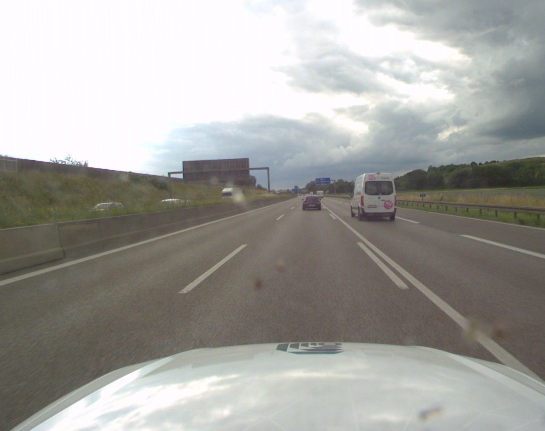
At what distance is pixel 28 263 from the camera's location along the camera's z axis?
9493 millimetres

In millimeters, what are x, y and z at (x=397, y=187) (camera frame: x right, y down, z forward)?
(6515, -1463, 20220)

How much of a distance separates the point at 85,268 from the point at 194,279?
3072 millimetres

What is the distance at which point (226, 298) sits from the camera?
19.7 ft

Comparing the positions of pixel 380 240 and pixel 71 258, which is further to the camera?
pixel 380 240

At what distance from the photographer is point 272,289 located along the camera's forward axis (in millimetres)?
6469

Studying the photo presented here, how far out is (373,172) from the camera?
66.7ft

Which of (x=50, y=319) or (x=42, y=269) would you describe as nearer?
(x=50, y=319)

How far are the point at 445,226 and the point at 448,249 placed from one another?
7021 millimetres

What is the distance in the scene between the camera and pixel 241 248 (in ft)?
38.3

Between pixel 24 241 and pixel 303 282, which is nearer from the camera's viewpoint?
pixel 303 282

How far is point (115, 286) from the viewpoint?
725cm

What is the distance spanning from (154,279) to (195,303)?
211 centimetres

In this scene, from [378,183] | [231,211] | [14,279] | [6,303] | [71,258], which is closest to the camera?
[6,303]

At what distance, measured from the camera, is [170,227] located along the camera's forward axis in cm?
1846

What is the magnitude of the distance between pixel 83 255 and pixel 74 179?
5985cm

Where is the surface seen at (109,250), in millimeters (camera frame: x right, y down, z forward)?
(-4703, 973, 12157)

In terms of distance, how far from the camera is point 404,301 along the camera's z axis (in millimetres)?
5483

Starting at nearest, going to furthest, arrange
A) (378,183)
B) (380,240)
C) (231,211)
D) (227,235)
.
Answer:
(380,240) < (227,235) < (378,183) < (231,211)

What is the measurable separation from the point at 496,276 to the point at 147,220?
12887mm

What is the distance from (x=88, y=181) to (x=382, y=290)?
70410 millimetres

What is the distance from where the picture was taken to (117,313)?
5575 millimetres

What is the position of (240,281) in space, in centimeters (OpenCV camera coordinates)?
(-54, 113, 719)
